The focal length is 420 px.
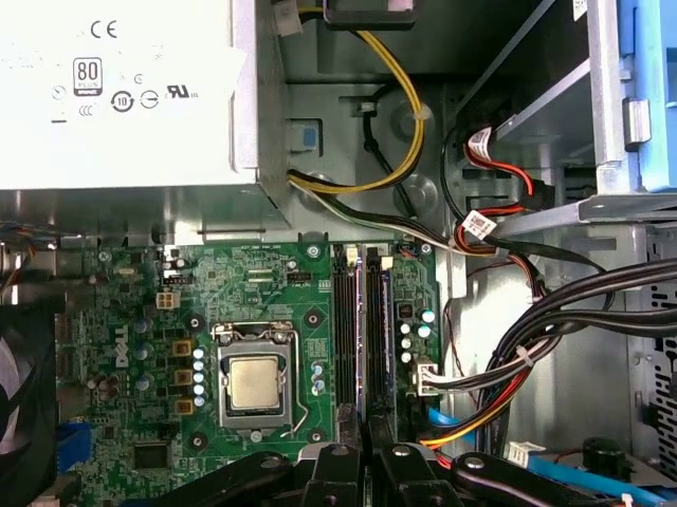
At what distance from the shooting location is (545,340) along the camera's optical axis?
0.217 metres

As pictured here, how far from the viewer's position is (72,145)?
0.127 m

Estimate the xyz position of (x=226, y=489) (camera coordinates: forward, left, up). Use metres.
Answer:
(0.090, 0.024, -0.050)

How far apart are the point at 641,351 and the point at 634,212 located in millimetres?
187

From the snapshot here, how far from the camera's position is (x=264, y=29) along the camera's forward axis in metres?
0.151

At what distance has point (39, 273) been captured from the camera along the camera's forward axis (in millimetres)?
232

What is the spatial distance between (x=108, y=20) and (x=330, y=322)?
0.194m

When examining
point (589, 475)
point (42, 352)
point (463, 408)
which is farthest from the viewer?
point (463, 408)

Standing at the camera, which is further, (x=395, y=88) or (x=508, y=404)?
(x=395, y=88)

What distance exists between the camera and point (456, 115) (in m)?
0.280

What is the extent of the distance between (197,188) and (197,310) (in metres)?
0.150

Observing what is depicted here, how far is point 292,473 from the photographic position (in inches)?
4.06

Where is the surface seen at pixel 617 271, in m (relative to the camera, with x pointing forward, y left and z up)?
(0.197, -0.133, -0.006)

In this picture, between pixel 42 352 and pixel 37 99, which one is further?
pixel 42 352

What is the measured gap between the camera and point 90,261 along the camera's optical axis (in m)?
0.265

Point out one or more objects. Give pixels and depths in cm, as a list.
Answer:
- motherboard (136, 317): 26.5 cm

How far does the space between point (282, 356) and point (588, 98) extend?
20.7cm

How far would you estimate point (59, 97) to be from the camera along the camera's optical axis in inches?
4.99
